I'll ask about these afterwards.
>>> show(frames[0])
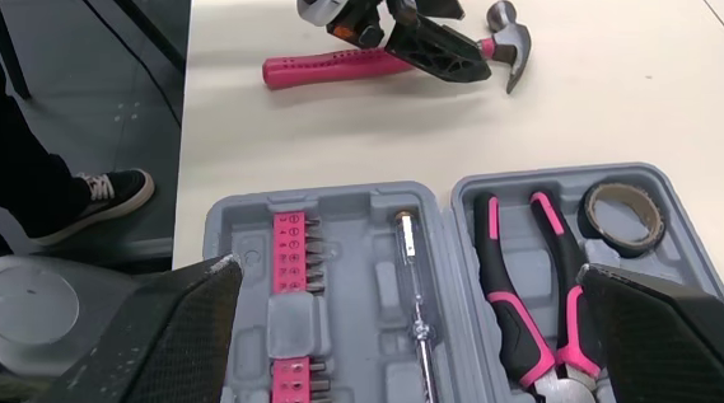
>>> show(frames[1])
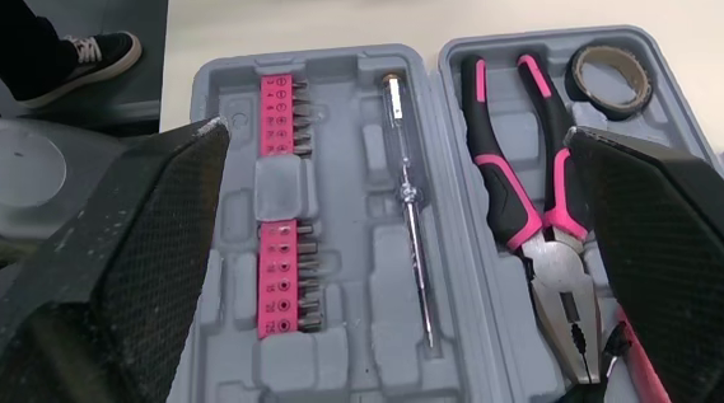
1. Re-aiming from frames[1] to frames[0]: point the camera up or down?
up
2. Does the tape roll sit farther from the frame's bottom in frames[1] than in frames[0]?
yes
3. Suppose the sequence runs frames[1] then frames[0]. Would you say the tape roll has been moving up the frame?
no
